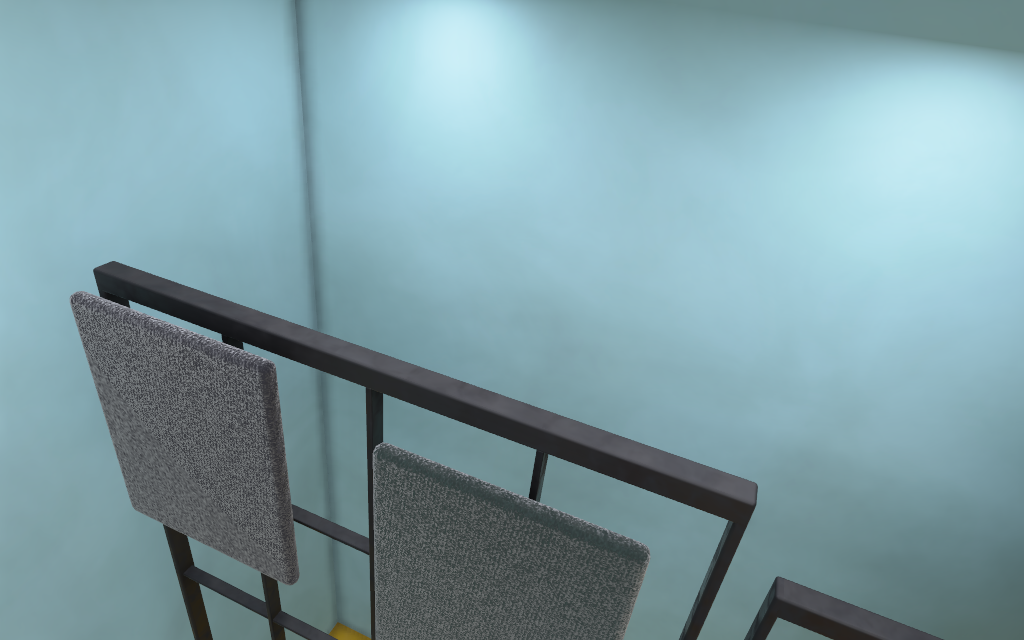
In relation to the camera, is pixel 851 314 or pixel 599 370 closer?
pixel 851 314

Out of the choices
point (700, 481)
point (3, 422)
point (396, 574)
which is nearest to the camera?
point (700, 481)

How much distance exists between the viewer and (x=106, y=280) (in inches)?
28.91

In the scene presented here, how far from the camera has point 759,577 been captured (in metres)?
1.337

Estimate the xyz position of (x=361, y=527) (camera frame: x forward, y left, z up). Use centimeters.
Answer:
(184.0, 45.4, -62.6)

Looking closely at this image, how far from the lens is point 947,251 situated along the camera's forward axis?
92.1 centimetres

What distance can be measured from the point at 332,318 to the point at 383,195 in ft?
1.240

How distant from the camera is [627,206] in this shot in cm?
108.2

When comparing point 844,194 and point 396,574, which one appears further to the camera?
point 844,194

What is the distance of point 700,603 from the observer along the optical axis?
0.594 metres

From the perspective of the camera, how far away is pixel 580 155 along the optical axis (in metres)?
1.074

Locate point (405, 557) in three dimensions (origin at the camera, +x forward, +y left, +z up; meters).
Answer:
(0.652, 0.114, -0.254)

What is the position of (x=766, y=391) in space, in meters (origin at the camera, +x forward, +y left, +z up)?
(1.136, -0.474, -0.133)

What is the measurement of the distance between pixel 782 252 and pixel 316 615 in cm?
180.8

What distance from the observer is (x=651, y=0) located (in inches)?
36.42

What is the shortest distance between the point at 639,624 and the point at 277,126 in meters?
1.443

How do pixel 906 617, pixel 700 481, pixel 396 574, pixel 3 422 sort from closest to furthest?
pixel 700 481 → pixel 396 574 → pixel 3 422 → pixel 906 617

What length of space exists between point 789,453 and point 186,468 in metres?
1.028

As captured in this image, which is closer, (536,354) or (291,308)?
(536,354)

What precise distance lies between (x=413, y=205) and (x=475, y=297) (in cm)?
22.9

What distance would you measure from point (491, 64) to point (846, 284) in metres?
0.702

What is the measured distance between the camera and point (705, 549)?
4.464ft

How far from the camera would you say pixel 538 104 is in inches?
41.82
